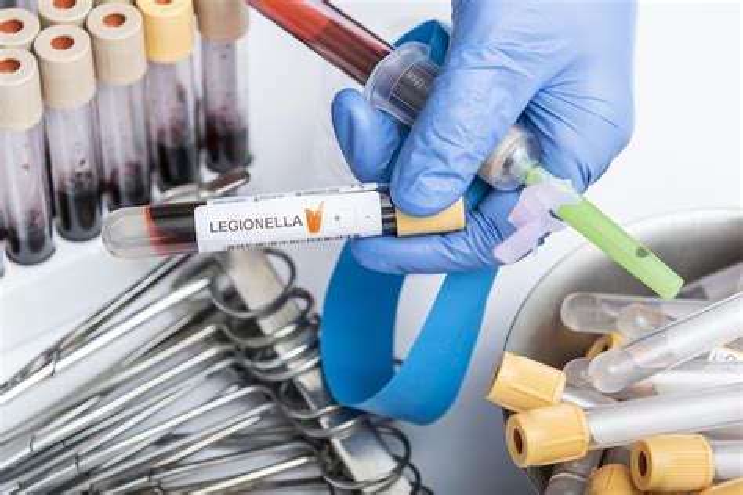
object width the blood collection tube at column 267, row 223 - 1.5 centimeters
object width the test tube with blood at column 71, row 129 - 1.6 centimeters
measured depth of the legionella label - 63.1 centimeters
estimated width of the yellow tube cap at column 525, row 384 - 1.6 centimeters
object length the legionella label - 5.8 centimeters
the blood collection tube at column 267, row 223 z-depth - 63.2 centimeters
